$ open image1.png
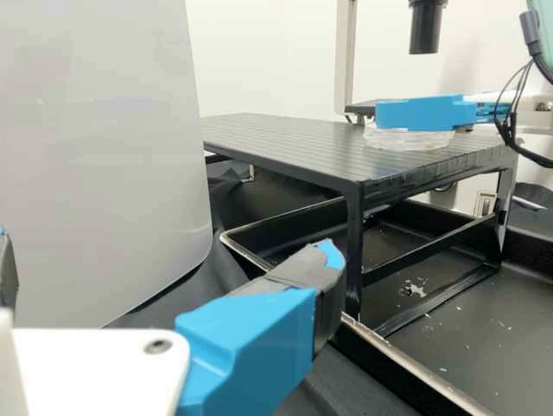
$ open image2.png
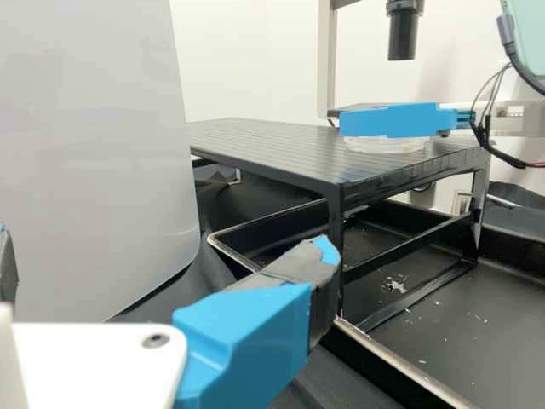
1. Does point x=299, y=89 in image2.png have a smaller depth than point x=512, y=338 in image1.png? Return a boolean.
False
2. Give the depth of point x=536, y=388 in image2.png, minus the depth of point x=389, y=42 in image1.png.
-596 mm
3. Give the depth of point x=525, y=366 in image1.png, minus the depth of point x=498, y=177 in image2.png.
-440 mm
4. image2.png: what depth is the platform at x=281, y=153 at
422 mm
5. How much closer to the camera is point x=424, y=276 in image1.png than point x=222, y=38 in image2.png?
597 mm
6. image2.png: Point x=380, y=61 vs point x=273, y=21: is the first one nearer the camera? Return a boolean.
True
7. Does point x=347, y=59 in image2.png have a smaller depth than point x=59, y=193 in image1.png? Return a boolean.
False
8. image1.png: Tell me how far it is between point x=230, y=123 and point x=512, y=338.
481 mm
